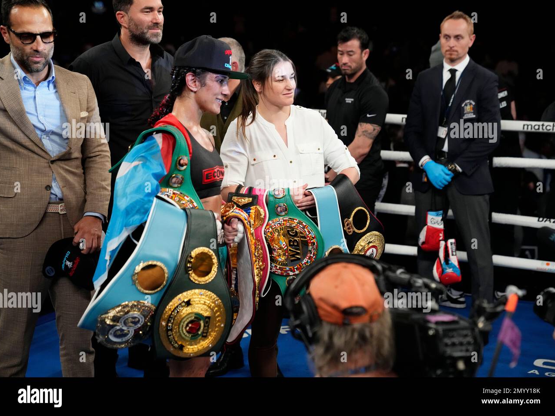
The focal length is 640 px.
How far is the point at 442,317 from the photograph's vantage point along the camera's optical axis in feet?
5.21

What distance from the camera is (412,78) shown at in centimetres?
672

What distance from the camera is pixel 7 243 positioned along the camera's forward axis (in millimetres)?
2659

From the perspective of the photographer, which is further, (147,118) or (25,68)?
(147,118)

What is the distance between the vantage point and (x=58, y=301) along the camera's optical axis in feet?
8.94

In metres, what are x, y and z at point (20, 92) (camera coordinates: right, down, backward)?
(-1.06, -0.47, -2.63)

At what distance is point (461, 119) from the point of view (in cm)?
383

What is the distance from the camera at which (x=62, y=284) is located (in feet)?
8.86

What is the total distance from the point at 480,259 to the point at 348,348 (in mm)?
2559

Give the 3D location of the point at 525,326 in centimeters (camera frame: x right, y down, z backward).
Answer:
(159, 76, -407)

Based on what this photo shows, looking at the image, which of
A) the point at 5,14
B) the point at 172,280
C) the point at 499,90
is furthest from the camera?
the point at 499,90

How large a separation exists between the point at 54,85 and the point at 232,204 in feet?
3.06

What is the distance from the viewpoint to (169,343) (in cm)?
221

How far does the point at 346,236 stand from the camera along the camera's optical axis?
9.08 ft

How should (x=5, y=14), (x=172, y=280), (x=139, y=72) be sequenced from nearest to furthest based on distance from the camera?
(x=172, y=280) → (x=5, y=14) → (x=139, y=72)

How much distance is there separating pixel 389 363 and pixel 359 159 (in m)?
2.73

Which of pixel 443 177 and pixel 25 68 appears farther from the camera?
pixel 443 177

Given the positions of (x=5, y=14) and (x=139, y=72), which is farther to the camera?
(x=139, y=72)

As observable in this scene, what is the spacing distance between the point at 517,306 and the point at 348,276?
333 cm

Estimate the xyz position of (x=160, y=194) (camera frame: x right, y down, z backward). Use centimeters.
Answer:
(-42, -5, -230)

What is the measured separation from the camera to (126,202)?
7.26 feet

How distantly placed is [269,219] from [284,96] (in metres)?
0.55

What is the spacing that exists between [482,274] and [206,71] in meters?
2.24
